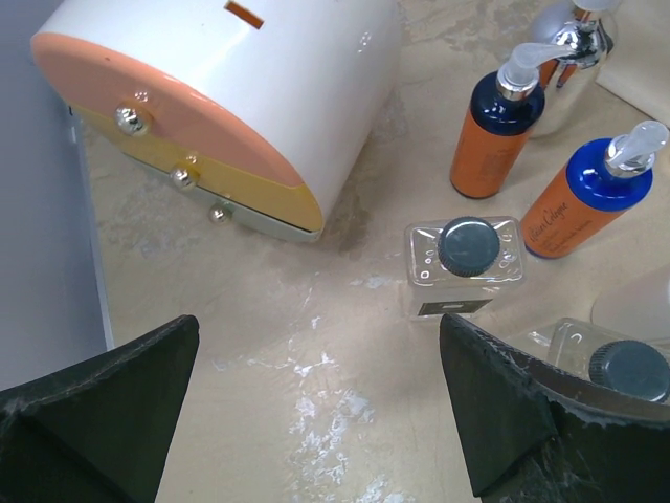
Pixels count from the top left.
- narrower than 14 mm, the black cap @ (468,246)? Reply YES or NO.
- NO.
- Compare the depth of the silver bottle @ (582,25) and the black cap @ (468,246). Which is farther?
- The silver bottle.
